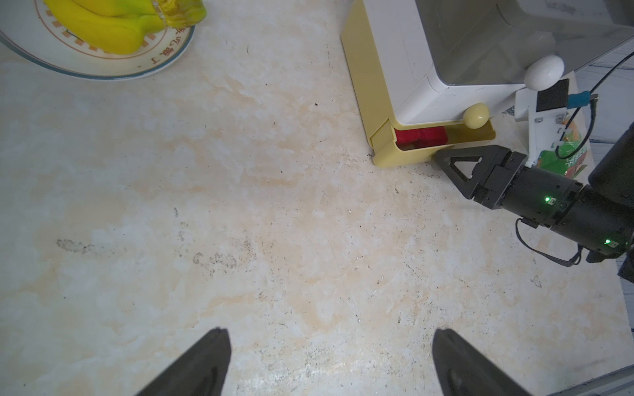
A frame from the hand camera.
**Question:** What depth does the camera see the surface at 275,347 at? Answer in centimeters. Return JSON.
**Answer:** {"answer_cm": 26.4}

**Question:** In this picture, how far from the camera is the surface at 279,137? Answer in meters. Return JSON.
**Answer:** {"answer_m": 0.308}

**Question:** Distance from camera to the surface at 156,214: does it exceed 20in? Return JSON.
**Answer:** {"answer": false}

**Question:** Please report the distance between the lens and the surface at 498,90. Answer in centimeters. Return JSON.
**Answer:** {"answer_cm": 24.7}

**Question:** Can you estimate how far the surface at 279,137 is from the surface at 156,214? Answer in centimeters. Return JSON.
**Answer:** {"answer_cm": 17.1}

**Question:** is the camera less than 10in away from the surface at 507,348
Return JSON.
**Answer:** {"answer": false}

